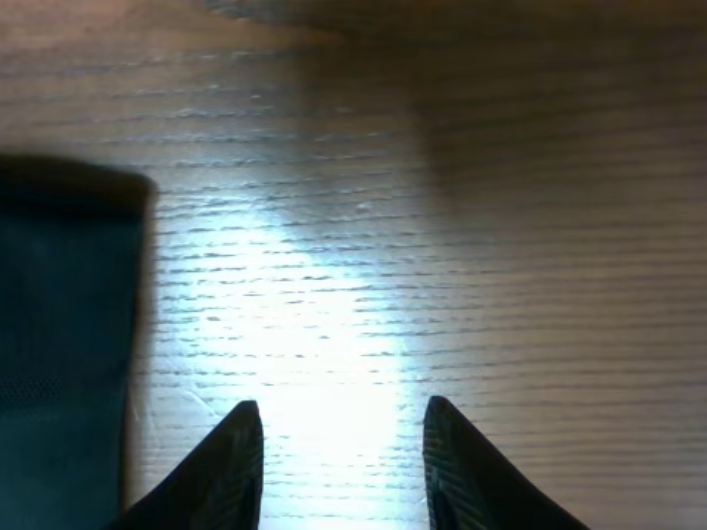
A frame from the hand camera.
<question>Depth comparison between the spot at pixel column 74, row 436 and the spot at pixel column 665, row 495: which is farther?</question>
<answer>spot at pixel column 665, row 495</answer>
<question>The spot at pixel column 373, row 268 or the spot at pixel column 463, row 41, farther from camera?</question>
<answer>spot at pixel column 373, row 268</answer>
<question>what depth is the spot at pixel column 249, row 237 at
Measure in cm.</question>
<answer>12.4</answer>
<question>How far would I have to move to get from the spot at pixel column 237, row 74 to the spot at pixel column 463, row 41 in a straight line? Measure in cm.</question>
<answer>5.1</answer>
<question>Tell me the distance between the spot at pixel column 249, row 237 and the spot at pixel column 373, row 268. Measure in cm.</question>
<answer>3.3</answer>
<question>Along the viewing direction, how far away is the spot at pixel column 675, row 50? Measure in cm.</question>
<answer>10.6</answer>
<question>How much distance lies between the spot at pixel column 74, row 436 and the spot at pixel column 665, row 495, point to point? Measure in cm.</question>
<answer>18.5</answer>
